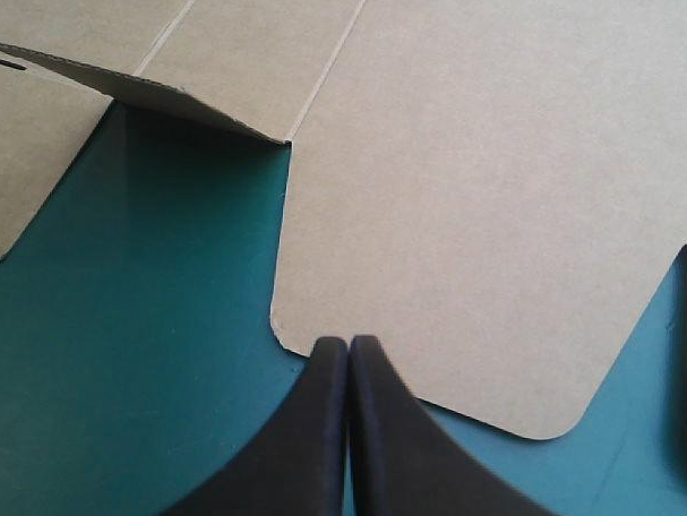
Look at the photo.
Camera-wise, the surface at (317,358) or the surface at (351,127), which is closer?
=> the surface at (317,358)
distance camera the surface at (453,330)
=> 231 millimeters
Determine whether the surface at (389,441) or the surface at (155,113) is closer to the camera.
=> the surface at (389,441)
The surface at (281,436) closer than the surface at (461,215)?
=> yep
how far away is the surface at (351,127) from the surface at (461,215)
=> 72 millimeters
